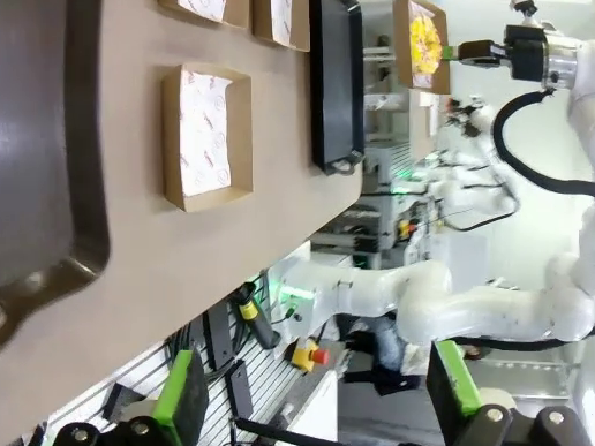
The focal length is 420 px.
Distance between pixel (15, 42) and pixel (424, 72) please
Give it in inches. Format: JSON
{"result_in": 20.3}

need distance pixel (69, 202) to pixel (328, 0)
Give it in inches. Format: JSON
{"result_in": 26.6}

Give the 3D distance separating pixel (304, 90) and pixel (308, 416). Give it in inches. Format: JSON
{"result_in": 34.7}

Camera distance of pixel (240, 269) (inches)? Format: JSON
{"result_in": 21.3}

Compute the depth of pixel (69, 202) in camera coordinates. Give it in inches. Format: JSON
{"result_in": 11.4}

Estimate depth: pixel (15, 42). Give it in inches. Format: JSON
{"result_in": 8.7}

